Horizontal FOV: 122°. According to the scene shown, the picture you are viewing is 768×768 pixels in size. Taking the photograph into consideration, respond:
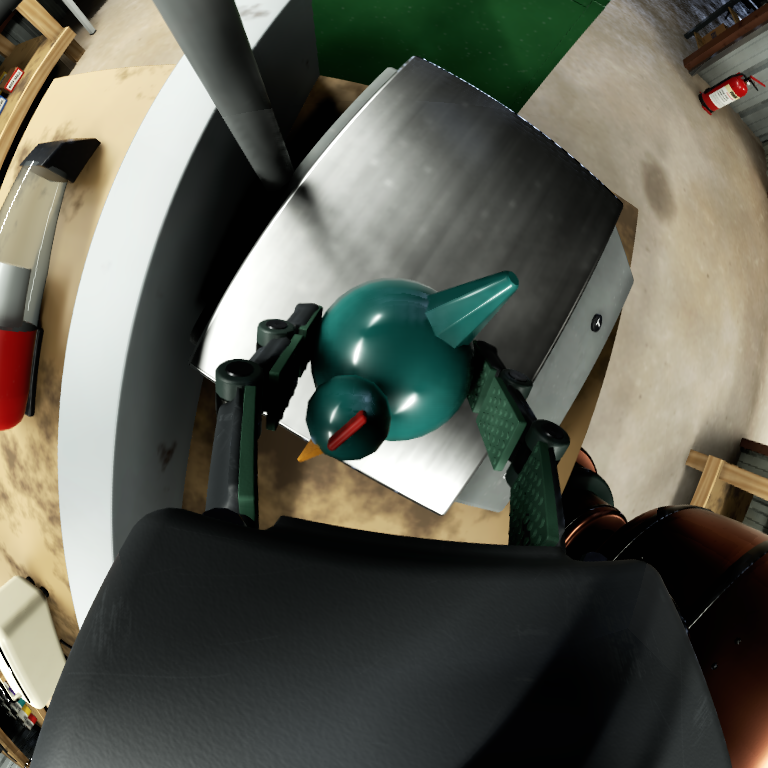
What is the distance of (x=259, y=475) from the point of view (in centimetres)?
35.8

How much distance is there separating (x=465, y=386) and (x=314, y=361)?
67mm

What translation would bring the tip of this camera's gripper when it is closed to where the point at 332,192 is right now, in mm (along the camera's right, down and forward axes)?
(-41, -123, 59)

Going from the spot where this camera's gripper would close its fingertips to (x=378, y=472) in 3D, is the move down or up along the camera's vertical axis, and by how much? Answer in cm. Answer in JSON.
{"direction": "down", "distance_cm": 7.6}

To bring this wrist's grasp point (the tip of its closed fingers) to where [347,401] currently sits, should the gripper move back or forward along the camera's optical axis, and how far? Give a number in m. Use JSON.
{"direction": "back", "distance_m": 0.052}

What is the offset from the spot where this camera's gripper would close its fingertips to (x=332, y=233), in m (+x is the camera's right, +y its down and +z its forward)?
(-0.041, -0.092, 0.063)

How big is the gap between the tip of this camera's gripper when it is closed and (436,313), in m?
0.038

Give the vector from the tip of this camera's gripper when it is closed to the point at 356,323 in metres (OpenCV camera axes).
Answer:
(-0.016, -0.012, -0.028)

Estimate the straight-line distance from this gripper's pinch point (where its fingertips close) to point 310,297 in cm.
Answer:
9.9

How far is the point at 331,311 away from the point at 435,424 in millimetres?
67

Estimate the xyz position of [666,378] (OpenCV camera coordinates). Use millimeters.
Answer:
(1341, -26, 1350)

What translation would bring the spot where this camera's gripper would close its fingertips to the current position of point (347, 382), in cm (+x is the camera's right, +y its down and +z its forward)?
(-1.7, 1.1, -4.7)

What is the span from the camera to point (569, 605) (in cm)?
4.1

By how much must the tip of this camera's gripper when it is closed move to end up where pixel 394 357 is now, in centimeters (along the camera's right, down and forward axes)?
(-0.1, 0.2, -3.1)

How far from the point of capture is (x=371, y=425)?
119 millimetres

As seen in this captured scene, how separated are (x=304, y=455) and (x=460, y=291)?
8.6cm

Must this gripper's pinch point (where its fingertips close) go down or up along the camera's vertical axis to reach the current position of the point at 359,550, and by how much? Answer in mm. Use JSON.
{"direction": "down", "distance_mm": 35}

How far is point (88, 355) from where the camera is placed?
7.31 inches

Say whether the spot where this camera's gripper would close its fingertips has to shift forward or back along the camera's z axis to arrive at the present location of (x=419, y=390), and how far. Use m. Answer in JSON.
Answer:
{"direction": "back", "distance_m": 0.028}

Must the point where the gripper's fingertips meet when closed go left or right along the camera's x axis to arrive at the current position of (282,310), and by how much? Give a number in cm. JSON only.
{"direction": "left", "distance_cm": 7.5}
